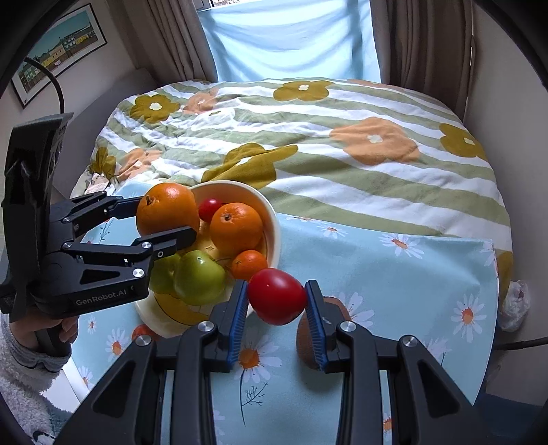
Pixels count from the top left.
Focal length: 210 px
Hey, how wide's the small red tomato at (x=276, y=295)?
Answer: 33 mm
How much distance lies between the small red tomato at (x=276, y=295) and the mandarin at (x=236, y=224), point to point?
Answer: 116 mm
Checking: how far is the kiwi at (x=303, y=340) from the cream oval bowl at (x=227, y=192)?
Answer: 195 mm
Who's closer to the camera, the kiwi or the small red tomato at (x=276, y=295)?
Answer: the small red tomato
